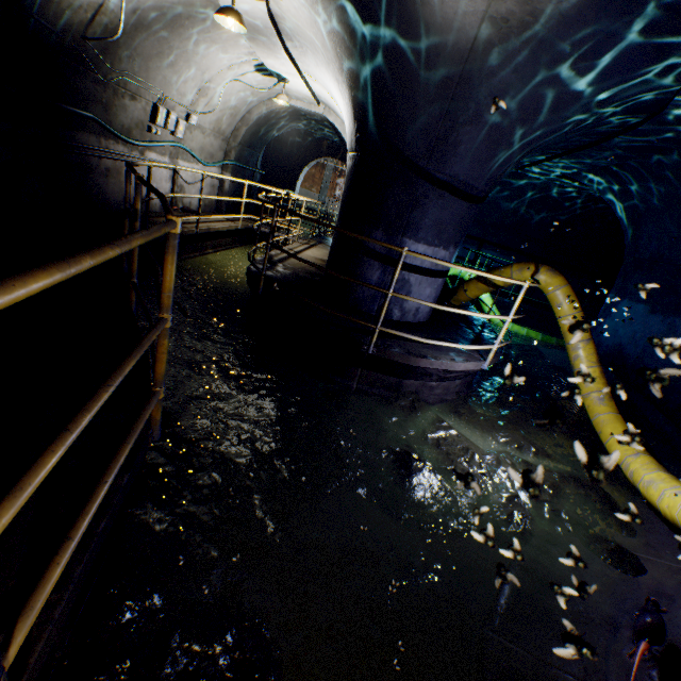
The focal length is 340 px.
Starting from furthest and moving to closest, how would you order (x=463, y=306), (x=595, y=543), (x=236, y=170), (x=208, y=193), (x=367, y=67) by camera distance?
(x=236, y=170) → (x=208, y=193) → (x=463, y=306) → (x=367, y=67) → (x=595, y=543)

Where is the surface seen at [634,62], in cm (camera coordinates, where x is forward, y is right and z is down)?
(364, 315, -298)

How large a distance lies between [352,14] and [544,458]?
19.5 feet

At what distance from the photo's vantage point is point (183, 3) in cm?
552

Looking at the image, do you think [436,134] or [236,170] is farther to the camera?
[236,170]

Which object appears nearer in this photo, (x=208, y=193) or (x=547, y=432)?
(x=547, y=432)

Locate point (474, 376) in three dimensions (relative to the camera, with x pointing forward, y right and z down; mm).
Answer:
(5801, 2275, 607)

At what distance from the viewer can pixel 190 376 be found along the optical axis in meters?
4.35

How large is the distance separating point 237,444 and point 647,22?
5.63 m

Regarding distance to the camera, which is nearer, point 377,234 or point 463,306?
point 377,234

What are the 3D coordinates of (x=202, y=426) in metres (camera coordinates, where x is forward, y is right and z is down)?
(3.60, -1.46, 0.91)

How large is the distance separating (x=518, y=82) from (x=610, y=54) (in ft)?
2.81

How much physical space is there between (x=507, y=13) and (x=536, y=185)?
9189mm

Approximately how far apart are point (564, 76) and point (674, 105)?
1.80 meters

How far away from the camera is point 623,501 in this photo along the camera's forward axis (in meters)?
4.20

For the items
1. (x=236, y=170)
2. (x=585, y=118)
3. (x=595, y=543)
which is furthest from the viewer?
(x=236, y=170)

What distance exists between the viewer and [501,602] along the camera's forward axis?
2.61 metres

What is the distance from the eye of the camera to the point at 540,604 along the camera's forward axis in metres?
2.66

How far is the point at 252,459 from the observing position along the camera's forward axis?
11.1ft

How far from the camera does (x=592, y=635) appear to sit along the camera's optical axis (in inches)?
98.5

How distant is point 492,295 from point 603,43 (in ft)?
30.4

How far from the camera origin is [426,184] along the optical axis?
4.77 meters

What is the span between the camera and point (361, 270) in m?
5.47
